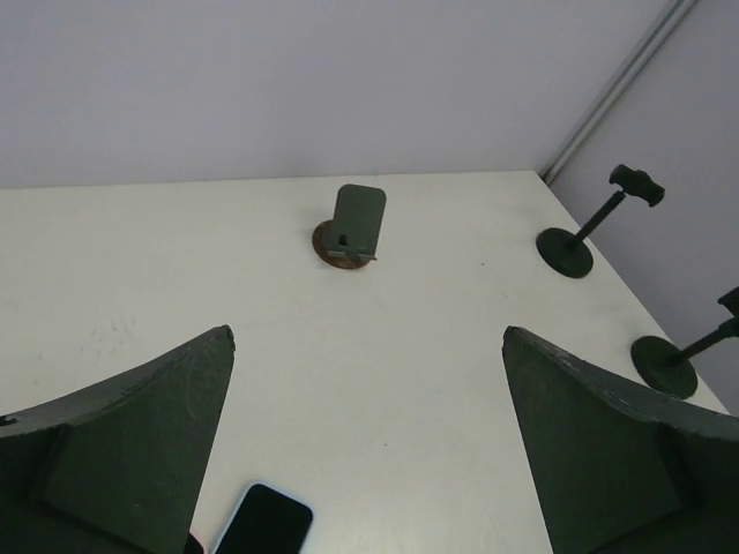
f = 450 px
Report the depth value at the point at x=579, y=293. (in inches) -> I'd estimate 30.8 inches.
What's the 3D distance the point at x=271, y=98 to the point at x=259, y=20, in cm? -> 10.4 centimeters or so.
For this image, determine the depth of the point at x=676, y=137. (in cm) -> Roughly 78.2 centimeters from the viewpoint.
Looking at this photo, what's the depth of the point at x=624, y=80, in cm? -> About 82.7 centimeters from the camera.
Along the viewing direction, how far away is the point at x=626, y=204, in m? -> Roughly 0.876 meters.
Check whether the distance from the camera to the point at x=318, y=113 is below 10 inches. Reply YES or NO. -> NO.
